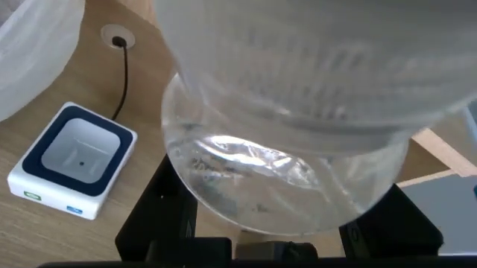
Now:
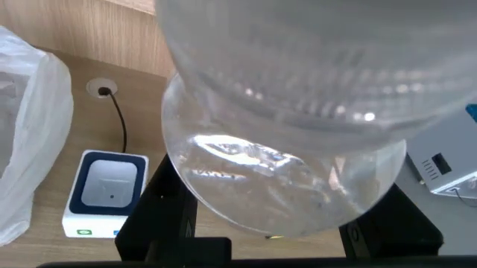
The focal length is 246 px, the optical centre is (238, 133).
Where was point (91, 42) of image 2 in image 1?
out of view
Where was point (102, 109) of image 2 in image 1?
[109, 60]
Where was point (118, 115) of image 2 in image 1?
[124, 73]
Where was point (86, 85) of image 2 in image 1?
[101, 29]
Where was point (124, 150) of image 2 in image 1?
[115, 115]
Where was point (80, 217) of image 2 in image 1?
[33, 179]
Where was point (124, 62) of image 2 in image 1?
[153, 17]
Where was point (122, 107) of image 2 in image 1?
[131, 66]
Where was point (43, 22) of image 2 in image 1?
out of view
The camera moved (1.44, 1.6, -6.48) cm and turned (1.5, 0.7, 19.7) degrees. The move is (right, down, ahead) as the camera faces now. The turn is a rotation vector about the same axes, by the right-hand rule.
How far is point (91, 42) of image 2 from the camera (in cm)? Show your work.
Same point in image 1: out of view, so can't triangulate
Depth ~ 48.2 cm
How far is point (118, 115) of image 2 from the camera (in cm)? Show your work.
Same point in image 1: (124, 73)
Lens distortion: small
With the camera's turn undone = (124, 73) rotated by (-1.5, -0.7, -19.7) degrees = (108, 122)
Disparity in x = 108 - 118 = -10 px
Pixels from centre = 108 - 238 = -130 px
Depth = (focal length * move right - pixels from centre * move ahead) / disparity = (246 * 1.44 - (-130) * (-6.48)) / (-10) = (354.24 - 842.4) / (-10) = -488.16 / (-10) = 48.8 cm
